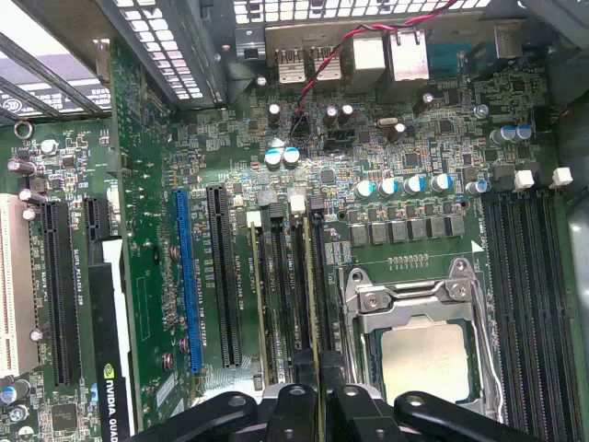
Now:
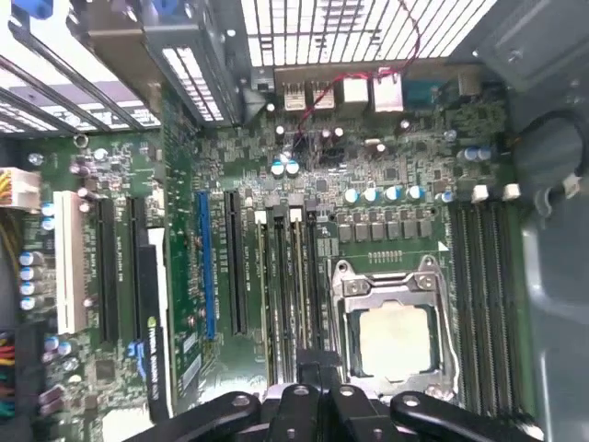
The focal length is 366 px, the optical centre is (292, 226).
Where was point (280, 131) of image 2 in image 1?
[274, 110]
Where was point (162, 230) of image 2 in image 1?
[119, 242]
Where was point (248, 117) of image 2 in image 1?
[235, 95]
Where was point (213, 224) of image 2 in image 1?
[194, 229]
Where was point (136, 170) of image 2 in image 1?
[96, 165]
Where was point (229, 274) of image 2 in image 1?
[217, 291]
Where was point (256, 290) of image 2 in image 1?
[251, 309]
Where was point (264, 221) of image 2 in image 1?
[259, 223]
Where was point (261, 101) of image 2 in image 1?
[250, 77]
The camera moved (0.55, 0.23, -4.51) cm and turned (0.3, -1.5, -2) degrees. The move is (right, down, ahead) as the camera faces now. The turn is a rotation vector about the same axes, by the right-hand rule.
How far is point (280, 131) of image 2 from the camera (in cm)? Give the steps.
Same point in image 1: (274, 110)
Lens distortion: small
With the camera's turn undone = (274, 110) rotated by (-0.3, 1.5, 2) degrees = (288, 112)
Parallax in y = 112 - 131 = -19 px
Pixels from centre = 112 - 226 = -114 px
Depth = (focal length * move down - pixels from centre * move ahead) / parallax = (366 * 0.23 - (-114) * (-4.51)) / (-19) = (84.18 - 514.14) / (-19) = -429.96 / (-19) = 22.6 cm
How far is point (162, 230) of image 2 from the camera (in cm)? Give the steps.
Same point in image 1: (119, 242)
Lens distortion: small
With the camera's turn undone = (119, 242) rotated by (-0.3, 1.5, 2) degrees = (130, 238)
Parallax in x = 130 - 162 = -32 px
Pixels from centre = 130 - 292 = -162 px
Depth = (focal length * move right - pixels from centre * move ahead) / parallax = (366 * 0.55 - (-162) * (-4.51)) / (-32) = (201.3 - 730.62) / (-32) = -529.32 / (-32) = 16.5 cm
